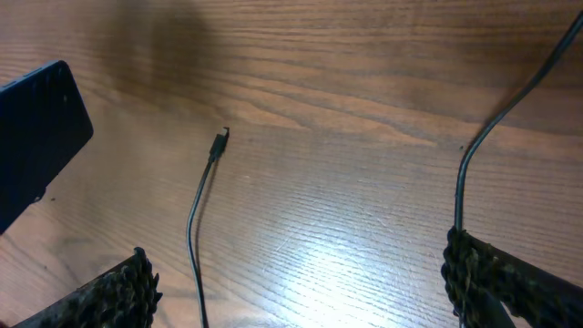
If the black connector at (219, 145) tows the phone behind it, which way is the pair heading in the image, right or left?
right

For someone standing in front of the camera and facing it, is the phone to their left or right?
right

